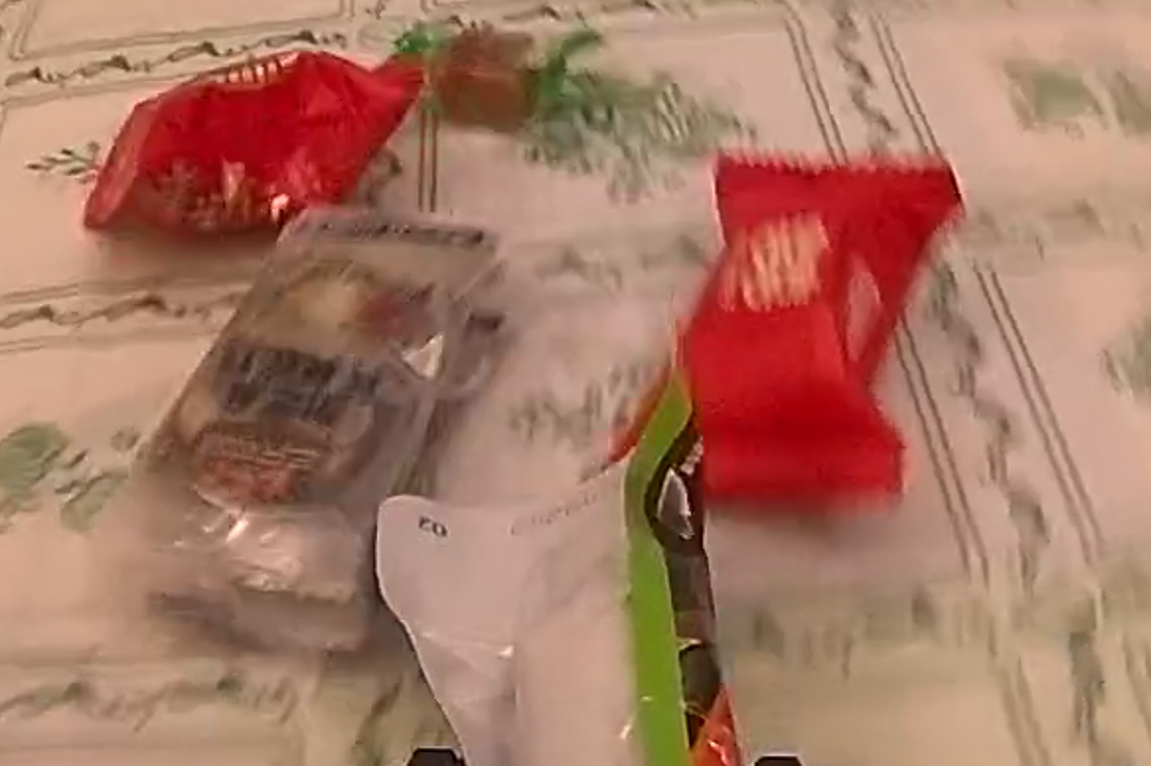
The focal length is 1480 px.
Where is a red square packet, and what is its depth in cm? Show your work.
Position in the image: (806, 334)
Edges: (693, 305), (892, 346)
Span in pixels = sqrt((892 - 693)**2 + (346 - 305)**2) = 203 px
True span ~ 3.1 cm
Depth = focal length * true span / span in pixels = 1480 * 3.1 / 203 = 22.6 cm
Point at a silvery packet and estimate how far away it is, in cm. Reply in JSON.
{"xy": [332, 395], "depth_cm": 21.5}
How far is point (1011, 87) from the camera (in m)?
0.304
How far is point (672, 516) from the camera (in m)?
0.149
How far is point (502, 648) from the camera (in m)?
0.148
